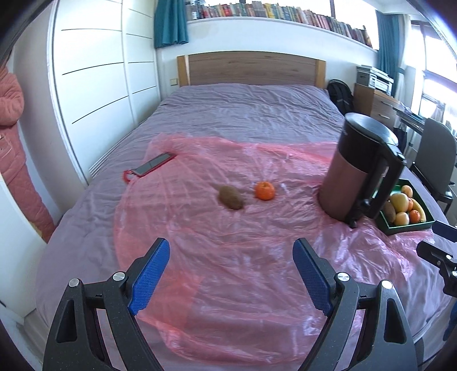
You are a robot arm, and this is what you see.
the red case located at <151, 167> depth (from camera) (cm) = 56.0
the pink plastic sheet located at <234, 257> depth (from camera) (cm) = 30.3
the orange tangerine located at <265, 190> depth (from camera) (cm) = 40.7
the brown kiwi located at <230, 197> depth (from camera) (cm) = 39.9
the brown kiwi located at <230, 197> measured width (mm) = 46
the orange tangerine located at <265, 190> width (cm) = 5.1
